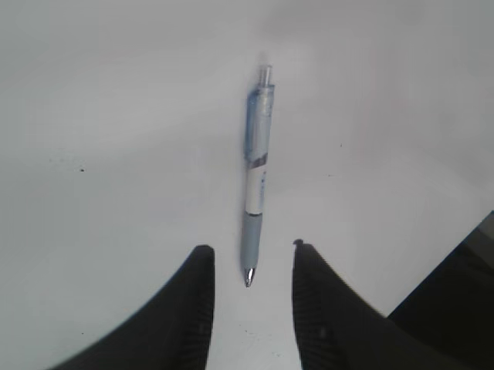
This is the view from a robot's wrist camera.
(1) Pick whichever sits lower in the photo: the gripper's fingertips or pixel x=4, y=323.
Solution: pixel x=4, y=323
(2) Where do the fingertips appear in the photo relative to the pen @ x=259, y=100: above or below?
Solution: below
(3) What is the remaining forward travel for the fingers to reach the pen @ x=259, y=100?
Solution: 5.1in
